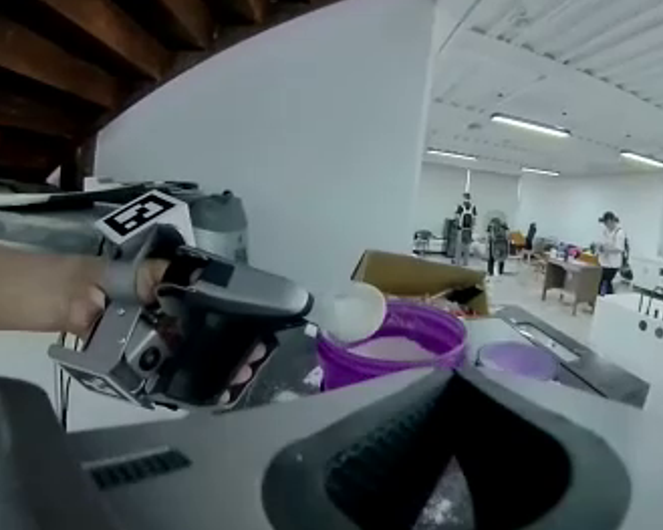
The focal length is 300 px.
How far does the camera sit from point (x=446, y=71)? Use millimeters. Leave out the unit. 2622
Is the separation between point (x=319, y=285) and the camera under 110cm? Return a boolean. false
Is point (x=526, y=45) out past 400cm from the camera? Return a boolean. false
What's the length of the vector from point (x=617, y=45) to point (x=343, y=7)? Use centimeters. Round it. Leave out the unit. 203
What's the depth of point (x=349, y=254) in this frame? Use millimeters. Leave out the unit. 1733
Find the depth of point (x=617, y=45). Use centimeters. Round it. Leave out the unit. 117
